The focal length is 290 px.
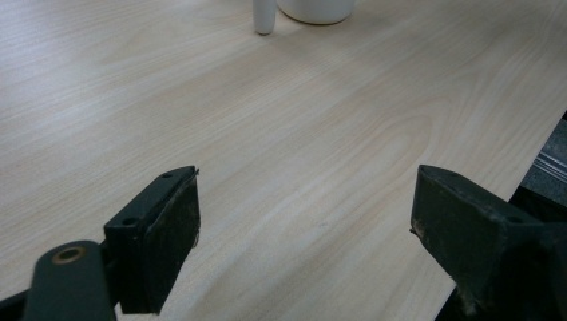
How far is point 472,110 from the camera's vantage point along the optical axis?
0.658 feet

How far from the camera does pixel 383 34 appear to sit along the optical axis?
25.4cm

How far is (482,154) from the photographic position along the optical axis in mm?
176

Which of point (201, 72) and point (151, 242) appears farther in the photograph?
point (201, 72)

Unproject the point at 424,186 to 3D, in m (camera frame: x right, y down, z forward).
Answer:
(0.044, 0.008, 0.091)

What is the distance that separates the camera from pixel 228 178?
0.151 m

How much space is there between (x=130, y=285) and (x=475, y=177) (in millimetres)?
177

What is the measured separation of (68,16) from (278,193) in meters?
0.232

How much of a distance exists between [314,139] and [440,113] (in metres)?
0.094

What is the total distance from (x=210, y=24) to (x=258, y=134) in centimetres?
12.9

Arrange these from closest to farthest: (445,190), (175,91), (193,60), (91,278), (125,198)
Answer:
1. (91,278)
2. (445,190)
3. (125,198)
4. (175,91)
5. (193,60)

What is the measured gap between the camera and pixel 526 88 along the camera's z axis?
22.1 centimetres

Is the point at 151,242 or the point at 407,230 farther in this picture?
the point at 407,230

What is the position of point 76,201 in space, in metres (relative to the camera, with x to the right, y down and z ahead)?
(-0.098, 0.019, 0.137)

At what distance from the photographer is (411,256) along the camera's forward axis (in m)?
0.134

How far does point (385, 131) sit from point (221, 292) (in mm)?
131

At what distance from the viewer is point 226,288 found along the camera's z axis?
11.9 cm

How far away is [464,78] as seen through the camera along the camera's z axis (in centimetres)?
22.3

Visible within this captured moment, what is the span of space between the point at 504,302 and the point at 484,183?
0.388 ft

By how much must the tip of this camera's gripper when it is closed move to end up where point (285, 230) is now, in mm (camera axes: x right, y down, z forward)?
(-9, 25, 23)

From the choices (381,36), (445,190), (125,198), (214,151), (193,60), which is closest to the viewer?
(445,190)

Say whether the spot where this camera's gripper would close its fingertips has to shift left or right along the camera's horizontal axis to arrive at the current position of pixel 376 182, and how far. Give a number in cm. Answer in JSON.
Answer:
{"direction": "right", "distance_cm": 4.1}

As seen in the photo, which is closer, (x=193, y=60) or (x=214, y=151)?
(x=214, y=151)

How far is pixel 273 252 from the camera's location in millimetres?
130

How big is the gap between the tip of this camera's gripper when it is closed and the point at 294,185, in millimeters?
39

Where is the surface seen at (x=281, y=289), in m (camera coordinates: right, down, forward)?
(-0.001, 0.054, 0.120)

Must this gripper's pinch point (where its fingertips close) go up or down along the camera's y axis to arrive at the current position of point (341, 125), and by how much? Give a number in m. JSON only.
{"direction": "up", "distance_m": 0.030}
